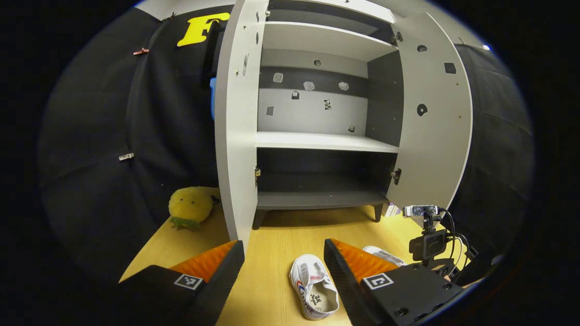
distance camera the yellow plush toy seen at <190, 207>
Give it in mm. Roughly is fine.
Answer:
about 448 mm
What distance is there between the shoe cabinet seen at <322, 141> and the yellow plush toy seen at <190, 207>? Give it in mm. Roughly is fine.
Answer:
about 472 mm
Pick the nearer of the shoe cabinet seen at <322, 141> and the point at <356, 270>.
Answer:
the point at <356, 270>
